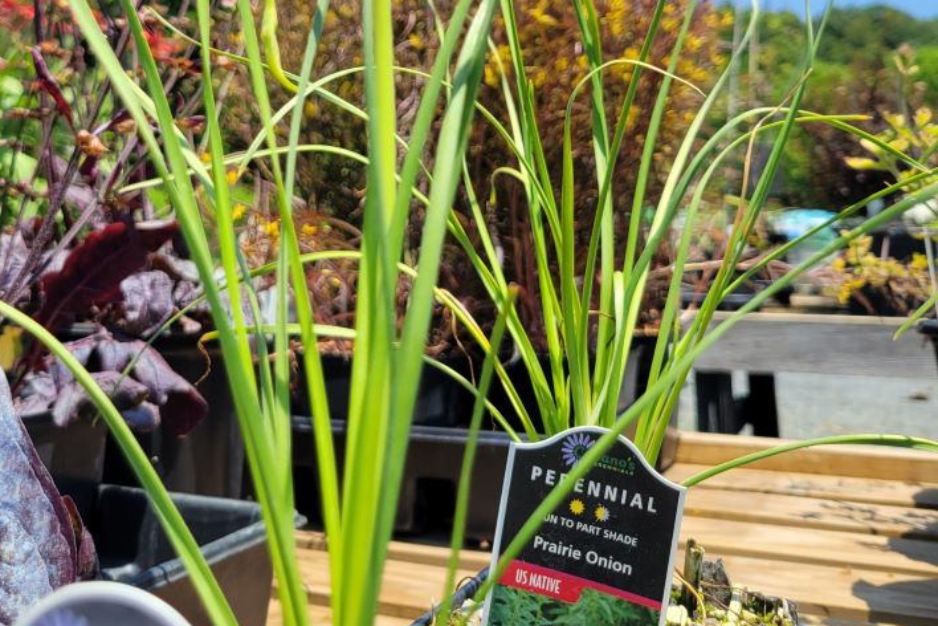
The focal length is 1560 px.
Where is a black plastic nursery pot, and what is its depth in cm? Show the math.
Position in the image: (203, 442)
Edges: (186, 494), (196, 337)
Size in the image = sqrt((196 - 186)^2 + (494 - 337)^2) = 157 px
Real size: about 12.9 cm
Depth = focal length * real size / size in the image = 1560 * 12.9 / 157 = 128.2 cm
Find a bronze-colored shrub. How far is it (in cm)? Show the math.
Position in the image: (546, 40)
Edges: (244, 120), (717, 12)
Size in the image = sqrt((717 - 244)^2 + (120 - 12)^2) = 485 px
Real size: about 54.1 cm
Depth = focal length * real size / size in the image = 1560 * 54.1 / 485 = 174.0 cm
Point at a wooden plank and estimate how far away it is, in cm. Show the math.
Position in the image: (820, 346)
Edges: (704, 352), (932, 352)
Size in the image = 932 - 704 = 228 px
Real size: about 25.2 cm
Depth = focal length * real size / size in the image = 1560 * 25.2 / 228 = 172.4 cm
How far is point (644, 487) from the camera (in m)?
0.97
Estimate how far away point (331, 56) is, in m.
1.83
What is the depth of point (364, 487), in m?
0.84
